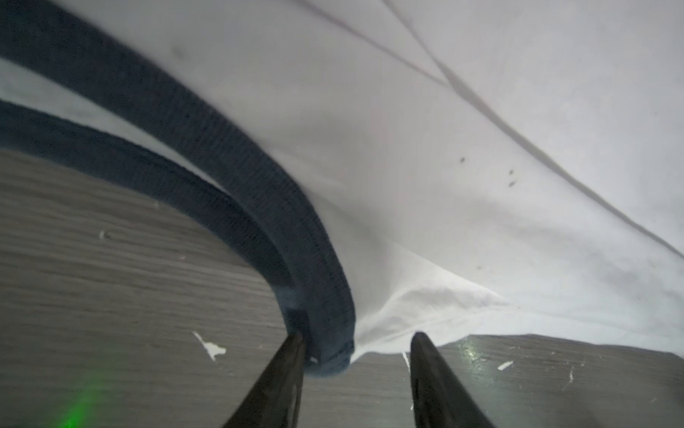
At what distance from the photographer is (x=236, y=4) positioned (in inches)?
2.73

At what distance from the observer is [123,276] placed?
0.10 m

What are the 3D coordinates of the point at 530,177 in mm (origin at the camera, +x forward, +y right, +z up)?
(100, 77, 14)

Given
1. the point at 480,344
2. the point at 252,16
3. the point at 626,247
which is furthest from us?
the point at 480,344

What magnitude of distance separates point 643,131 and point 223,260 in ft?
0.59

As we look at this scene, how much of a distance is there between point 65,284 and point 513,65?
0.18 metres

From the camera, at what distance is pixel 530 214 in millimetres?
109

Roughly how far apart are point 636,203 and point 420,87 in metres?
0.12

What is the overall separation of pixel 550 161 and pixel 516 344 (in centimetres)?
12.1

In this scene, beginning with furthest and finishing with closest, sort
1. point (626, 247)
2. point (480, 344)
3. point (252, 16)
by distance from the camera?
point (480, 344)
point (626, 247)
point (252, 16)

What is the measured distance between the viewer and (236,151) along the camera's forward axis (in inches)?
3.43

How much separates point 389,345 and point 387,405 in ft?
0.21

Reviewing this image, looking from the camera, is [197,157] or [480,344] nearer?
[197,157]

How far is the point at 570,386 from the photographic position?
204mm

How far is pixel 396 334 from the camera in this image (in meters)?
0.14

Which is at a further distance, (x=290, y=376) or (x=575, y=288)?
(x=575, y=288)

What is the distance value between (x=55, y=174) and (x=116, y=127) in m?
0.03

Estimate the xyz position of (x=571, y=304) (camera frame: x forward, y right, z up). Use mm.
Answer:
(143, 133, -49)

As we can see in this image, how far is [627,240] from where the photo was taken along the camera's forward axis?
123 millimetres

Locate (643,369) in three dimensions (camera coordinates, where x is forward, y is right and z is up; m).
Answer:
(0.213, 0.261, -0.125)

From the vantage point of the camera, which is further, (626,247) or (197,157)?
(626,247)

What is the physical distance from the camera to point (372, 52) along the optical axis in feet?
0.25

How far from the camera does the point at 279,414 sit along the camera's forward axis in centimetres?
7.1
